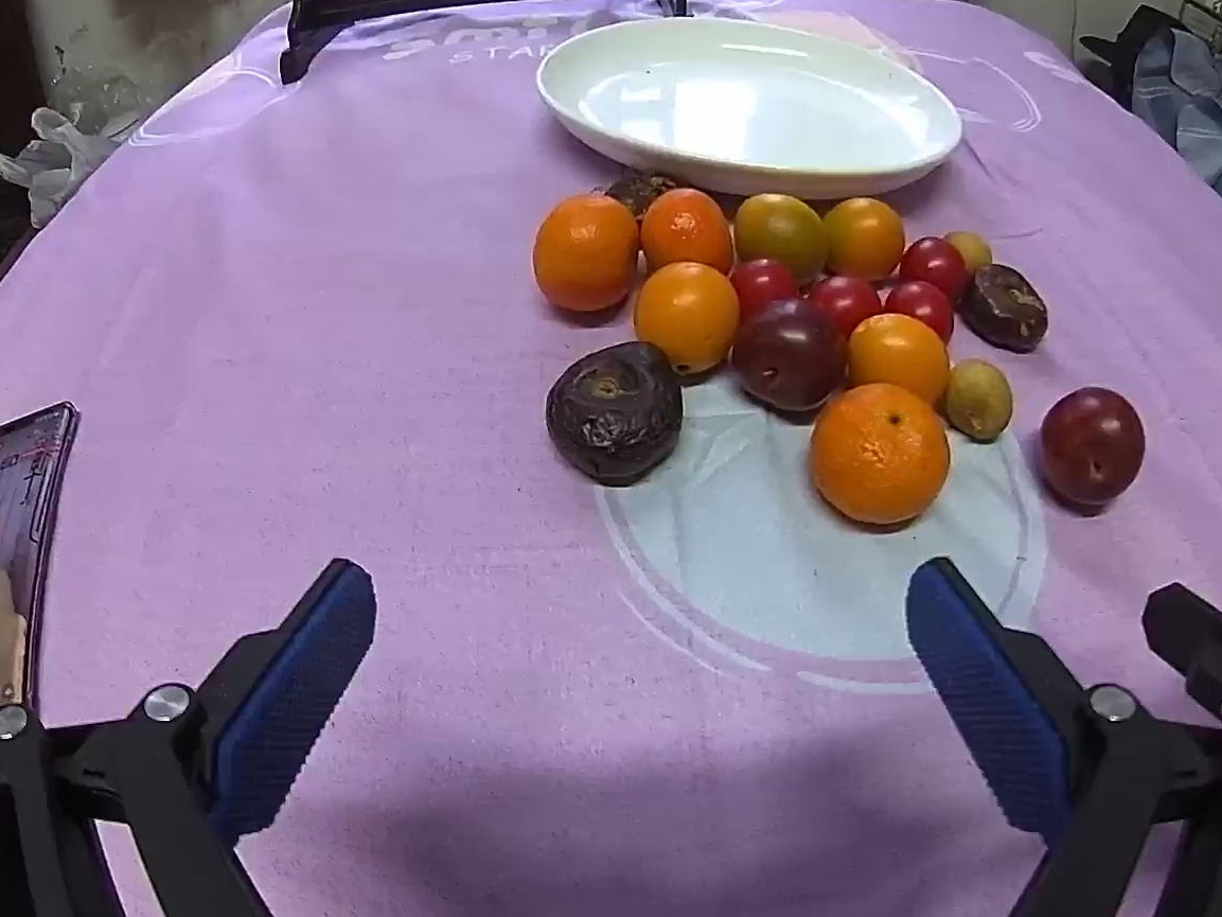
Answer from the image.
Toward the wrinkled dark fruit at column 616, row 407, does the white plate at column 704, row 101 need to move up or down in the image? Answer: Down
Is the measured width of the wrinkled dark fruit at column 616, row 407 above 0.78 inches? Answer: Yep
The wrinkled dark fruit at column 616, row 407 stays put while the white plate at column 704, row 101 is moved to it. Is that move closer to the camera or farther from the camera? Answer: Closer
